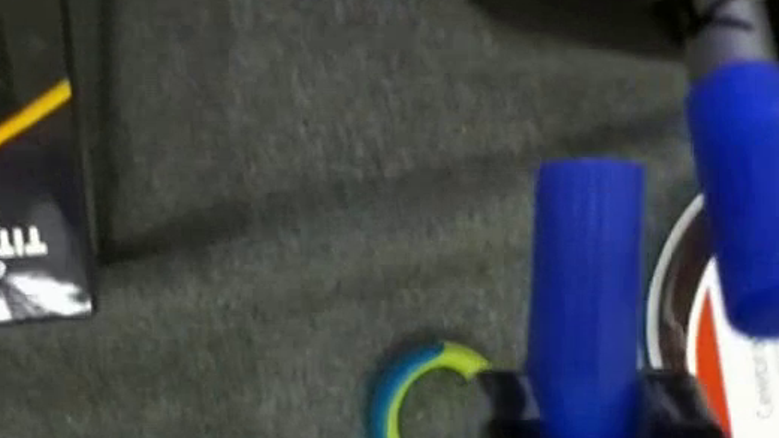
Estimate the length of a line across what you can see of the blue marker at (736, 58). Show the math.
True size ≈ 1.5 cm
Endpoints: (687, 69), (775, 51)
Size in the image = √((775 - 687)² + (69 - 51)²) = 90 px
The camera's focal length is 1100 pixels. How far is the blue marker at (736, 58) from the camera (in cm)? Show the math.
Distance from the camera = focal length × true size / size in the image = 1100 × 1.5 / 90 = 18.3 cm
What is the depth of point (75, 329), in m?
0.292
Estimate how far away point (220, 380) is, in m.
0.309
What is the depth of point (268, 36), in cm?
28.3
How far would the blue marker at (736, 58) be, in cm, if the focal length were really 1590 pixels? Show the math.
Distance from the camera = focal length × true size / size in the image = 1590 × 1.5 / 90 = 26.5 cm
